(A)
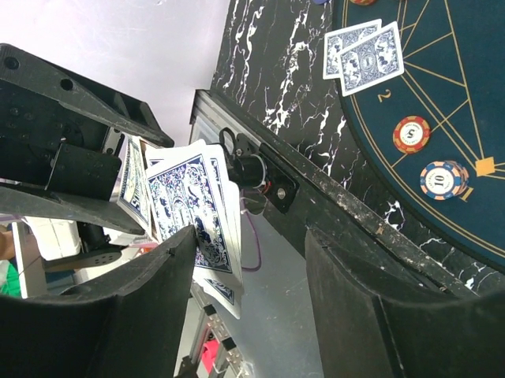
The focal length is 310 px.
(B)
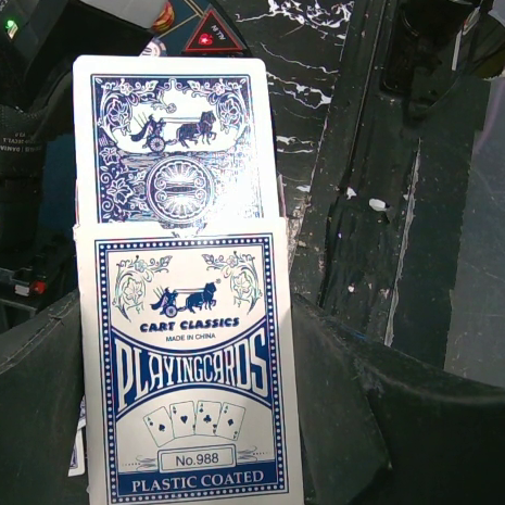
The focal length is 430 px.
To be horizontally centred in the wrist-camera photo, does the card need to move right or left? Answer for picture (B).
right
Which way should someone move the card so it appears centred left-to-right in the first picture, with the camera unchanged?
left
